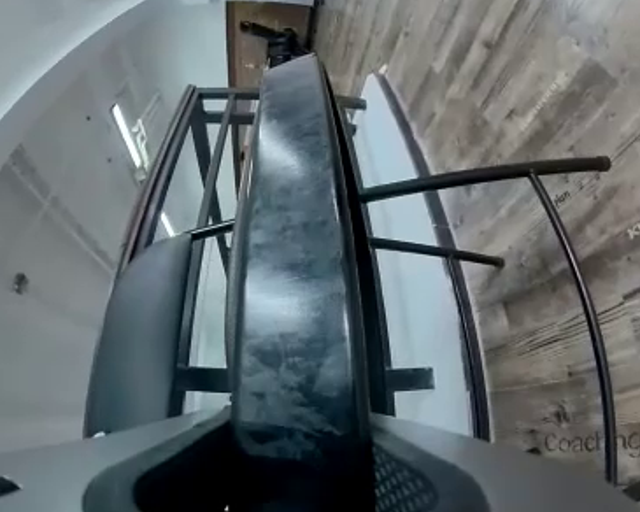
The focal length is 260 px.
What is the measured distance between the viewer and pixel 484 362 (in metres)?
0.600

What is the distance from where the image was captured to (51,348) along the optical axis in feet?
7.818

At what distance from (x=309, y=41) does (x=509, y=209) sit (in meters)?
4.670

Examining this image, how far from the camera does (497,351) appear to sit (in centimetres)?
56.9

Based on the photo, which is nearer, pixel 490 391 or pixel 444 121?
pixel 490 391

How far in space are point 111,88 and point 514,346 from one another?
216.46 inches

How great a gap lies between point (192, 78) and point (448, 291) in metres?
5.351

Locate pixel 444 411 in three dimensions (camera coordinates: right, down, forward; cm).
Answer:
(33.4, 39.3, 60.3)

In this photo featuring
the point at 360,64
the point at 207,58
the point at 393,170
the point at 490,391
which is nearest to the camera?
the point at 490,391

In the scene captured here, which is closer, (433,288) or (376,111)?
(433,288)

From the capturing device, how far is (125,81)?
3481mm

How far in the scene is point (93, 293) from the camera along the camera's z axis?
344.0 centimetres

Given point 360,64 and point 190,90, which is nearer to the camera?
point 190,90

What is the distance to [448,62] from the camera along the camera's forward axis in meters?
0.799

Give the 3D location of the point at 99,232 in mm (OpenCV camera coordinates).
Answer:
(-3599, -465, 3485)

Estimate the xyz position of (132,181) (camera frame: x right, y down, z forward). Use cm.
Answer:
(-363.3, -155.4, 438.9)

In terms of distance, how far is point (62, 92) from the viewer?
222.1 cm

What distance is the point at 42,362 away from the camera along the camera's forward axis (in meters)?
2.186

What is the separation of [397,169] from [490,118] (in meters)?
0.417

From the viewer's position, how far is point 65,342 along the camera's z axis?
2678 mm

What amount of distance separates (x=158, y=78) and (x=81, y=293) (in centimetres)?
401.1

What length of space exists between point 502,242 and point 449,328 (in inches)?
10.00

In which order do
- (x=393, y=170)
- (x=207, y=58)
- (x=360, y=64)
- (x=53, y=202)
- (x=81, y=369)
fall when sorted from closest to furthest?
(x=393, y=170) < (x=360, y=64) < (x=53, y=202) < (x=81, y=369) < (x=207, y=58)
